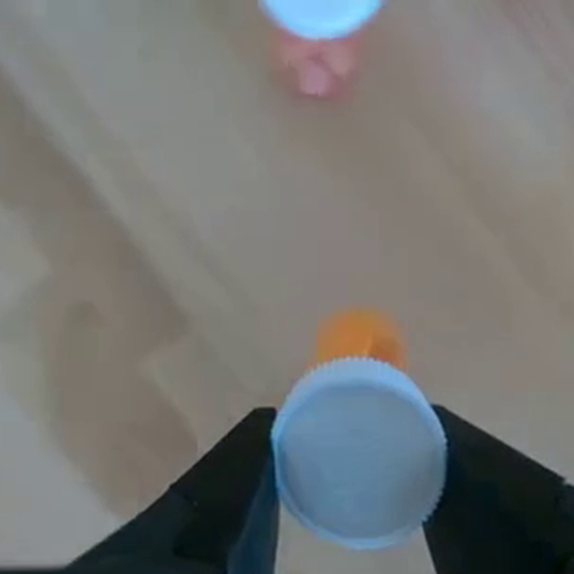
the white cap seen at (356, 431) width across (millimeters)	25
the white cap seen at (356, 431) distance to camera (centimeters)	8.3
